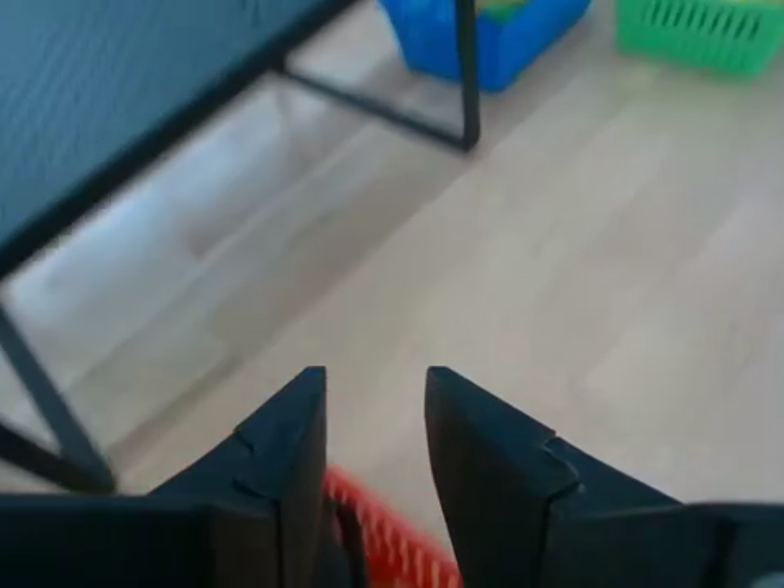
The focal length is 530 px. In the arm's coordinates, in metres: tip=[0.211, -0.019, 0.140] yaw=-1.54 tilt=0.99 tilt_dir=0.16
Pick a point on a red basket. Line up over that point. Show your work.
Red basket: pixel (409, 562)
Spot straight below the gripper: (410, 515)
Gap right in the picture ≈ -0.003 m
Gap up in the picture ≈ -0.013 m
Picture right, in the arm's axes = (cos(yaw), sin(yaw)) = (cos(-1.54), sin(-1.54)) = (0.031, -1.000)
Picture up, in the arm's axes = (-sin(yaw), cos(yaw)) = (1.000, 0.031)
Move = gap right * picture right + gap up * picture up = -0.003 * (0.031, -1.000) + (-0.013) * (1.000, 0.031) = (-0.013, 0.003) m
Goal = tip + move = (0.211, -0.019) + (-0.013, 0.003) = (0.198, -0.016) m
Length of the move = sqrt((-0.013)^2 + 0.003^2) = 0.013 m
Already lined up (within 0.02 m)? 0.013 < 0.02, so yes
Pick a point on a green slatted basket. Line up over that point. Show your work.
Green slatted basket: pixel (724, 35)
Spot straight below the gripper: (410, 515)
Gap right in the picture ≈ 0.218 m
Gap up in the picture ≈ 0.273 m
Picture right, in the arm's axes = (cos(yaw), sin(yaw)) = (cos(-1.54), sin(-1.54)) = (0.031, -1.000)
Picture up, in the arm's axes = (-sin(yaw), cos(yaw)) = (1.000, 0.031)
Move = gap right * picture right + gap up * picture up = 0.218 * (0.031, -1.000) + 0.273 * (1.000, 0.031) = (0.280, -0.210) m
Goal = tip + move = (0.211, -0.019) + (0.280, -0.210) = (0.491, -0.229) m
Length of the move = sqrt(0.280^2 + (-0.210)^2) = 0.350 m
Already lined up (within 0.02 m)? 0.350 >= 0.02, so no
